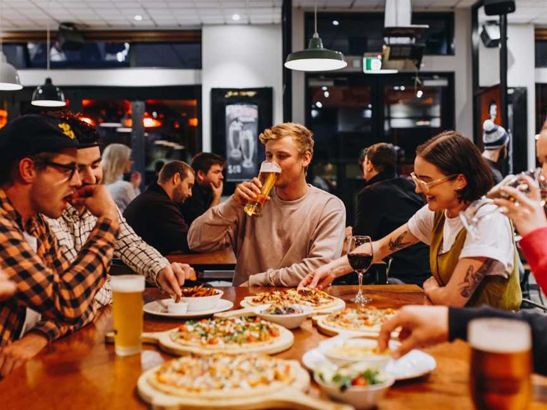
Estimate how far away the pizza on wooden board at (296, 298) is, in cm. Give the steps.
Edge pixels: (248, 297), (333, 301)
Real size: about 32.1 cm
Size in pixels = sqrt((333 - 248)^2 + (301 - 297)^2) = 85 px
Focal length: about 560 px
Depth = focal length * real size / size in pixels = 560 * 32.1 / 85 = 211.5 cm
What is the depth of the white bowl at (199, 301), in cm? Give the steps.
Edge pixels: (181, 300), (223, 291)
Real size: about 15.1 cm
Size in pixels = sqrt((223 - 181)^2 + (300 - 291)^2) = 43 px
Depth = focal length * real size / size in pixels = 560 * 15.1 / 43 = 196.7 cm
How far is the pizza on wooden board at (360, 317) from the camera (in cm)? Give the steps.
Edge pixels: (317, 322), (395, 310)
Real size: about 25.0 cm
Size in pixels = sqrt((395 - 317)^2 + (322 - 310)^2) = 79 px
Depth = focal length * real size / size in pixels = 560 * 25.0 / 79 = 177.2 cm
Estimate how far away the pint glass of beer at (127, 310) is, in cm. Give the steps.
Edge pixels: (127, 274), (127, 355)
Real size: about 22.1 cm
Size in pixels = 355 - 274 = 81 px
Depth = focal length * real size / size in pixels = 560 * 22.1 / 81 = 152.8 cm
